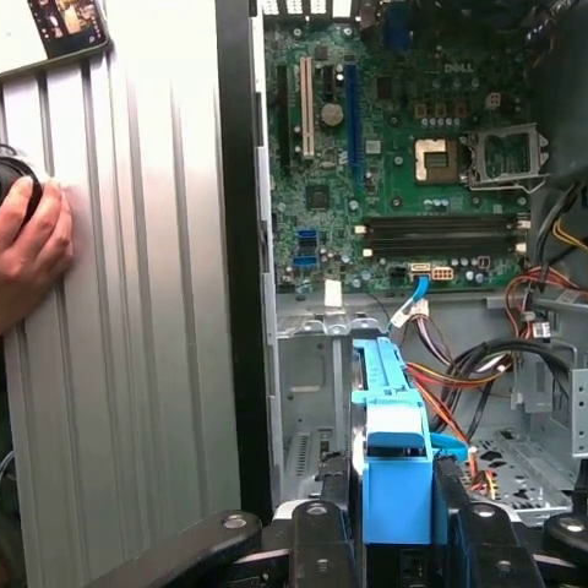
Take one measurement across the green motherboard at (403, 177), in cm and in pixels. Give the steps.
True size ≈ 22.1 cm
Edges: (399, 50), (407, 289)
Apparent size = √((407 - 399)² + (289 - 50)²) = 239 px
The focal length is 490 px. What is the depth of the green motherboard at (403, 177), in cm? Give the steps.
Distance from the camera = focal length · true size / apparent size = 490 · 22.1 / 239 = 45.3 cm
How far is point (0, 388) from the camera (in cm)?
46.7
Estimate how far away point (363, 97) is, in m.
0.45
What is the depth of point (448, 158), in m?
0.45
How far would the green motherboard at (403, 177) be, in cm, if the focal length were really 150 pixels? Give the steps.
Distance from the camera = focal length · true size / apparent size = 150 · 22.1 / 239 = 13.9 cm
